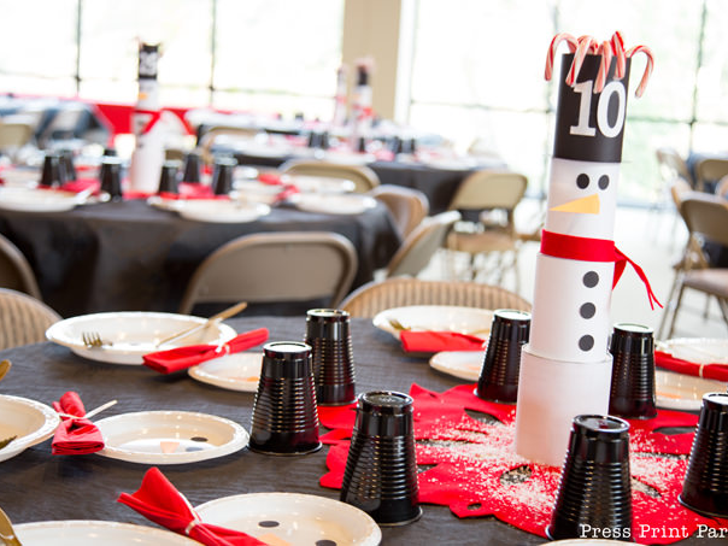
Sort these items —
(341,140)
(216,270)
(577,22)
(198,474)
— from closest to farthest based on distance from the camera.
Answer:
(198,474)
(216,270)
(341,140)
(577,22)

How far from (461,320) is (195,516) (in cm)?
99

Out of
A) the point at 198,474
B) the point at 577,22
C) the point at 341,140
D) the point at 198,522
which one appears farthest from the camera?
the point at 577,22

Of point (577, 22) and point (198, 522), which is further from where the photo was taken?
point (577, 22)

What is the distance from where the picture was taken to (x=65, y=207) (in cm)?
272

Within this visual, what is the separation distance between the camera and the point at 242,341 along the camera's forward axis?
57.0 inches

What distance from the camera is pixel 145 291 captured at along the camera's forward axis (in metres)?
2.72

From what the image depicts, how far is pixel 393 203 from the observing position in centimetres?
401

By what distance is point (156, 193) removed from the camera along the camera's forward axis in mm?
3054

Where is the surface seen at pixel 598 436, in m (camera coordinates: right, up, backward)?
(0.21, -0.15, -0.86)

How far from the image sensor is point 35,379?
51.3 inches

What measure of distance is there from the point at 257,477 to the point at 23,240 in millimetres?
1907

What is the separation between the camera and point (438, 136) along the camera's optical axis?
746 cm

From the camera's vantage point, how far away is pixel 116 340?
157 cm

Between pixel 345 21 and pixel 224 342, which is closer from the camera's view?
pixel 224 342

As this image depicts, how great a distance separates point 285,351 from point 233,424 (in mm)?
142

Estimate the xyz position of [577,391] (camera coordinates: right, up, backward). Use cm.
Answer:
(23, -13, -104)

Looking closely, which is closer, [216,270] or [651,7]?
[216,270]

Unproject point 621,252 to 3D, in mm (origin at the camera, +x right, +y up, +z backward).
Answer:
(288, 23, -1059)

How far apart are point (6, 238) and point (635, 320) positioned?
375cm

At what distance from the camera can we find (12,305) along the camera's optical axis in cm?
178

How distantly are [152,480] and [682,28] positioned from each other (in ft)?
33.6

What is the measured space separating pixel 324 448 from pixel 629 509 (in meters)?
0.37
